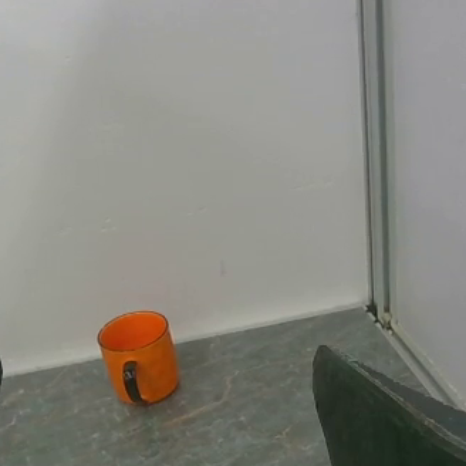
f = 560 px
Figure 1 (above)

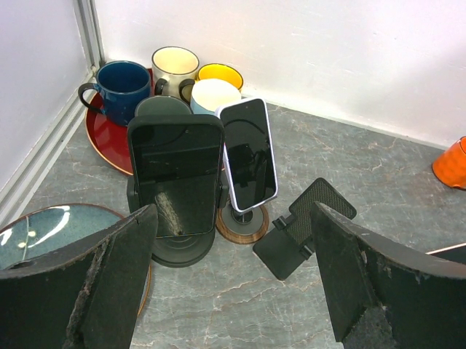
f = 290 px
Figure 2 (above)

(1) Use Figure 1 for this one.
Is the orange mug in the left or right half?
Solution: Left
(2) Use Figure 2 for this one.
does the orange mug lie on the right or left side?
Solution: Right
